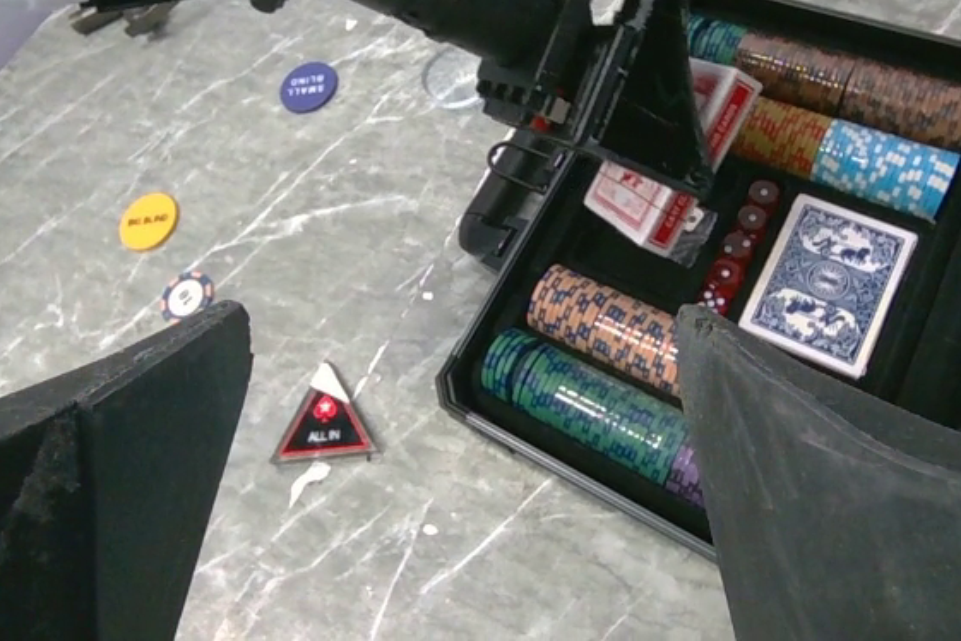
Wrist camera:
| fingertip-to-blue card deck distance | 12.4 in |
